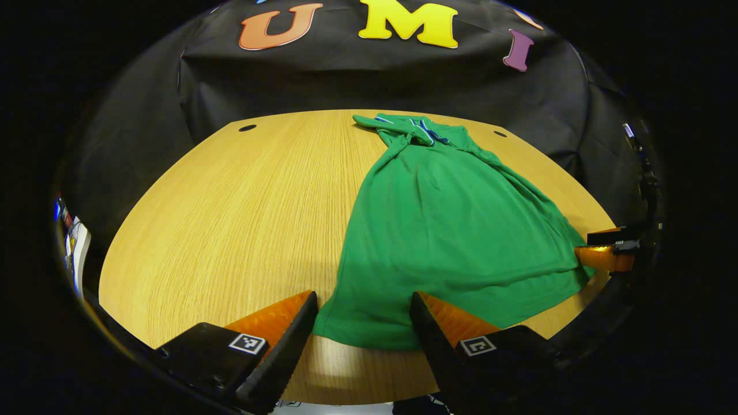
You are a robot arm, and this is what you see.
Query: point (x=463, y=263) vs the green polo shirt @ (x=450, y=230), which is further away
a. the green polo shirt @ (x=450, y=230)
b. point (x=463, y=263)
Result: a
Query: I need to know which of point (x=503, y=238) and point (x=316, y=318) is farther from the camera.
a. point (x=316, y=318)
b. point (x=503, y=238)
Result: b
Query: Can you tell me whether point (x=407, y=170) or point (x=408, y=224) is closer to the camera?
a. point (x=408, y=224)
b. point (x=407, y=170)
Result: a
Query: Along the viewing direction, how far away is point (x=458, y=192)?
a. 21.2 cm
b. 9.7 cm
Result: a
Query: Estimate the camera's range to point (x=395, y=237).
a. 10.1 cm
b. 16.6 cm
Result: b
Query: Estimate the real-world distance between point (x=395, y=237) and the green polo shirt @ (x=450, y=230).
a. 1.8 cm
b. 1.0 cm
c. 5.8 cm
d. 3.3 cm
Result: c
